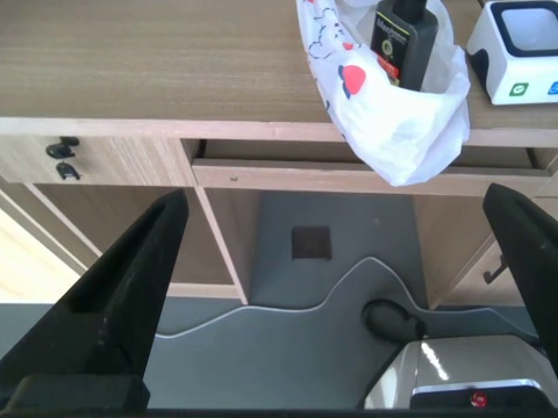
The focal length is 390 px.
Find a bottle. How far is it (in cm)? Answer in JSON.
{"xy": [406, 24], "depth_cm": 36.9}
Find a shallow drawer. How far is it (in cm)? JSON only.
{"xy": [116, 161], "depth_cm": 51.8}
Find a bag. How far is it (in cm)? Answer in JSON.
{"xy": [403, 127], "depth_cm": 33.6}
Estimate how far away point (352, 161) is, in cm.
53.3
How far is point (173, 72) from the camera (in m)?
0.480
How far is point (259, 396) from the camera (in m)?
0.901
